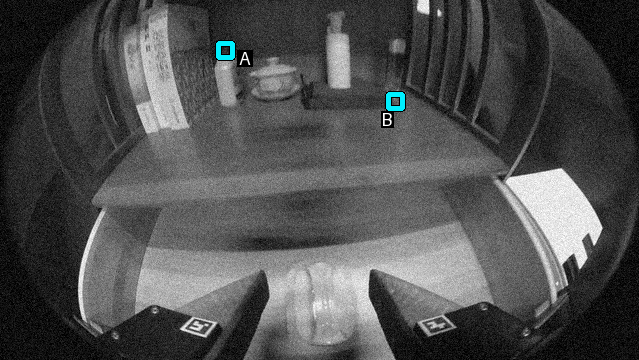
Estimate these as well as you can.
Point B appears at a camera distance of 35.9 centimetres.
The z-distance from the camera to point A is 26.1 centimetres.
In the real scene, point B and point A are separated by 31.3 centimetres, point to point.
